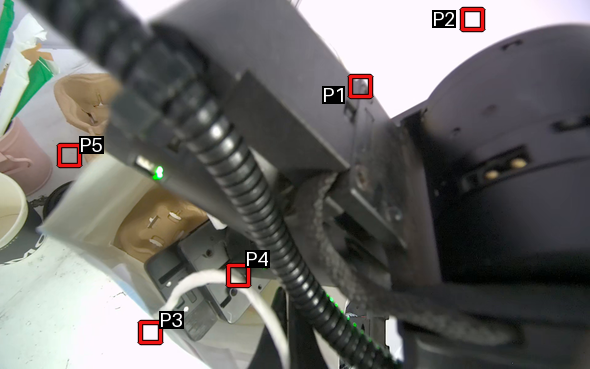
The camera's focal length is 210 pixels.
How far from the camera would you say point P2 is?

396 millimeters

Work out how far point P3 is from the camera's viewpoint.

305 millimeters

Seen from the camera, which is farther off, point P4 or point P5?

point P5

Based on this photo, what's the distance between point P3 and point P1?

404 millimeters

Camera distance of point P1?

74 millimeters

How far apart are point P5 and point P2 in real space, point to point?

753 millimeters

